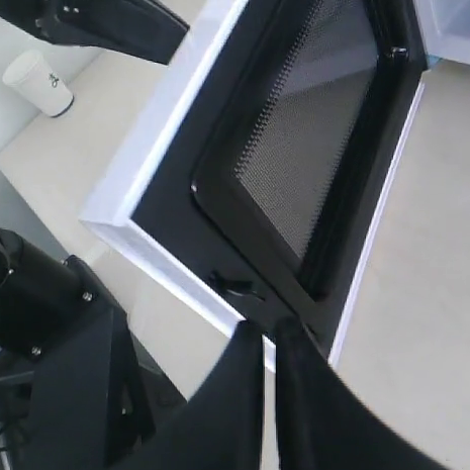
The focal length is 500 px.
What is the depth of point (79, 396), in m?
0.49
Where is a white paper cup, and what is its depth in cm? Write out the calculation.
Location: (40, 83)
Endpoints: (25, 99), (54, 71)
Size in pixels = sqrt((54 - 25)^2 + (99 - 71)^2) = 40 px
Physical size ≈ 6.6 cm
Depth = focal length * physical size / size in pixels = 500 * 6.6 / 40 = 82.5 cm
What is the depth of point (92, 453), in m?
0.47
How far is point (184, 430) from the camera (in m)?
0.07
